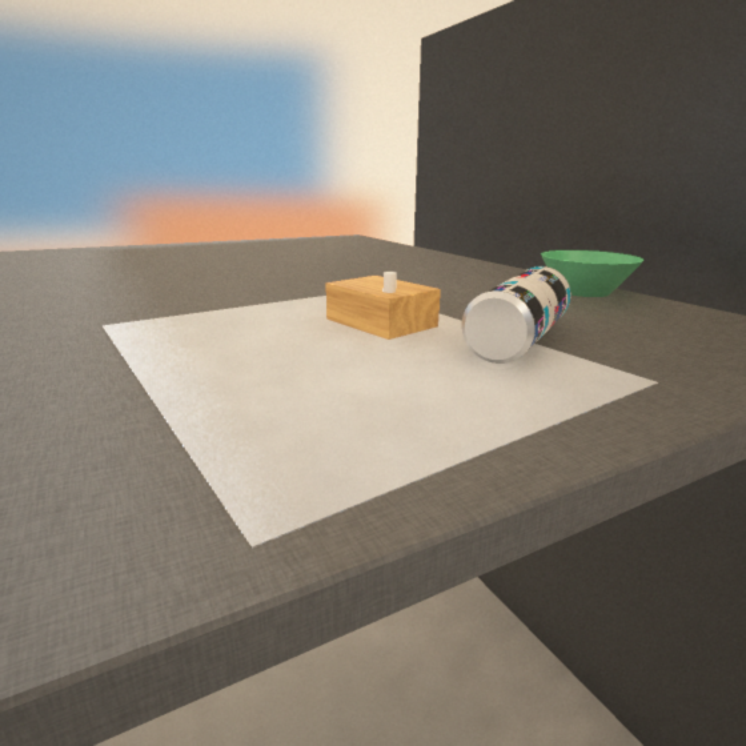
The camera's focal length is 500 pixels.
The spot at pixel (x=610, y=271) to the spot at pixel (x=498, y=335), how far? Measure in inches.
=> 10.6
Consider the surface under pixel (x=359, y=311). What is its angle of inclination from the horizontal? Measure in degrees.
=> 90
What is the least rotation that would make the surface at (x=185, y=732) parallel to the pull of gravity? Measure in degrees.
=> 90
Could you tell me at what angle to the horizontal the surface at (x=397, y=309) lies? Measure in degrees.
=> 90
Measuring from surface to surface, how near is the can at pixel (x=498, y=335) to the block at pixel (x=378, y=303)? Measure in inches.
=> 1.9
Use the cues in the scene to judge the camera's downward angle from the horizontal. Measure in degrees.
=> 21
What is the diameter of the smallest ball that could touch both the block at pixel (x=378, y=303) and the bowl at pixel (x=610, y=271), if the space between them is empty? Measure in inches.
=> 7.8
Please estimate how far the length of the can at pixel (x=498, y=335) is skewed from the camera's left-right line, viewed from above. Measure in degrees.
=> 59
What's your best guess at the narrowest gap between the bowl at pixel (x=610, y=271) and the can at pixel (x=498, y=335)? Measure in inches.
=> 4.7
